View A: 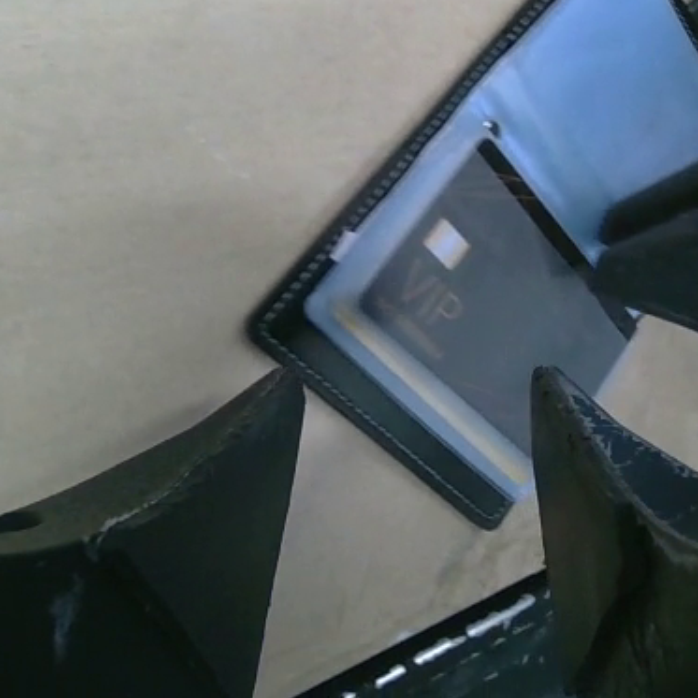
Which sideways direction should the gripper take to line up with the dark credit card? right
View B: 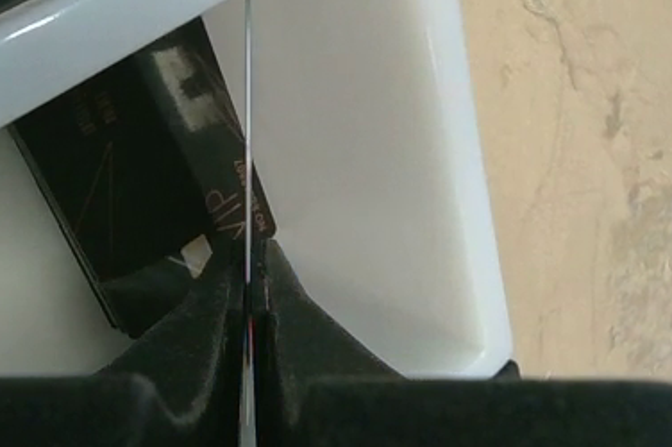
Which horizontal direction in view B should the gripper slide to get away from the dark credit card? right
